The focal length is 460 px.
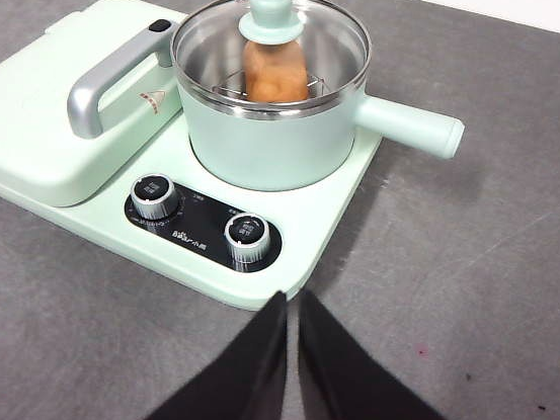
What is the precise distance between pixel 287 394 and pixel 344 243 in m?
0.14

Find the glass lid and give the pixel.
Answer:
[269,50]

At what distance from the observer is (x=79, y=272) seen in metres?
0.40

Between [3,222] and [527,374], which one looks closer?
[527,374]

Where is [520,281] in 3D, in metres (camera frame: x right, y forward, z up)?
(0.208, 0.395, -0.062)

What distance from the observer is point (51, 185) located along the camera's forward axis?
35.4cm

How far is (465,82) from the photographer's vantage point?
0.57 meters

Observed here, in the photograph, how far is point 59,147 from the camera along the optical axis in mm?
367

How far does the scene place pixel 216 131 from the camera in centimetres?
35.1

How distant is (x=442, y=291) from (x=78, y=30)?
43.4cm

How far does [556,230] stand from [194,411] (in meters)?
0.45

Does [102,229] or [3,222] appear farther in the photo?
[3,222]

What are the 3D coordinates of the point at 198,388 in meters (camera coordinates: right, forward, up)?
(-0.013, 0.078, -0.030)

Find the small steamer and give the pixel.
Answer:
(267, 141)

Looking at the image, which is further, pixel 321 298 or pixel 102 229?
pixel 321 298

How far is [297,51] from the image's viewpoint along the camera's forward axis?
14.06 inches

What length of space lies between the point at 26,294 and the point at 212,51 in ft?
0.84

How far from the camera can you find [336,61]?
1.272 ft

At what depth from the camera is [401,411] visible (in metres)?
0.07

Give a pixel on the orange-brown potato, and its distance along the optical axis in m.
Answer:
(275, 73), 0.353 m
